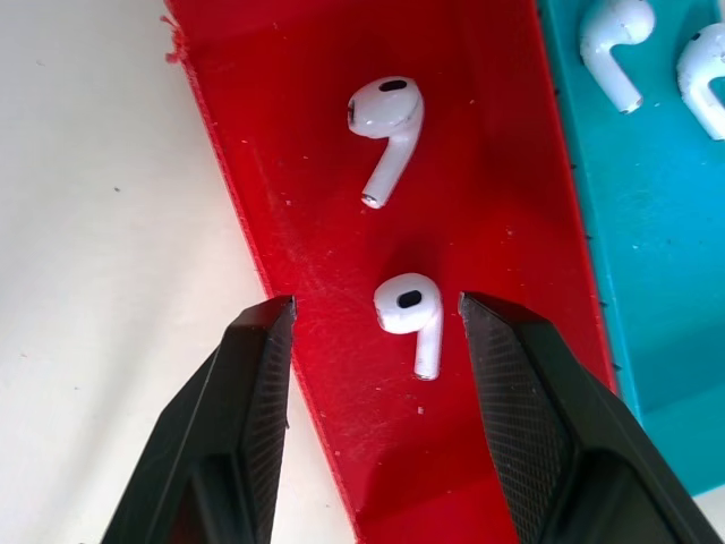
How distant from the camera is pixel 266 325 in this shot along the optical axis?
0.260 ft

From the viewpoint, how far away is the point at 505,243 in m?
0.142

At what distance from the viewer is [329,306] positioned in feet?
0.463

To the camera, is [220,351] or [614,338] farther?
[614,338]

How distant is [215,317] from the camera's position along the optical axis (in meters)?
0.136

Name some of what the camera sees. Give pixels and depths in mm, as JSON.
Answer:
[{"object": "red tray", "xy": [476, 170], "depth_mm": 138}, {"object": "earbuds", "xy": [410, 313], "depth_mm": 123}]

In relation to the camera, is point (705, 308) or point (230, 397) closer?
point (230, 397)

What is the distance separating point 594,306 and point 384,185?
0.065m

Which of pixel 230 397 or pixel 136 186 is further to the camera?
pixel 136 186

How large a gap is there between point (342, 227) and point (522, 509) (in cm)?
8.9

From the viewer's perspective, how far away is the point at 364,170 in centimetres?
13.4

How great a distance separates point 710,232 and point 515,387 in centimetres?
12.6

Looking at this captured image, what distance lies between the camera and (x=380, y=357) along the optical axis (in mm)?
146

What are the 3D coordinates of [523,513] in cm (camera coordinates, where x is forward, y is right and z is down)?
(7.2, 2.8, 4.0)

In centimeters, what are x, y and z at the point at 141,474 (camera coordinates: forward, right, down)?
(6.0, -2.9, 2.7)

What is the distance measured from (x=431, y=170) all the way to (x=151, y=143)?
8.1 centimetres

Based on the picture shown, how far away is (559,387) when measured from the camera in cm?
6.4

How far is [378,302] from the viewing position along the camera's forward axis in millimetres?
129
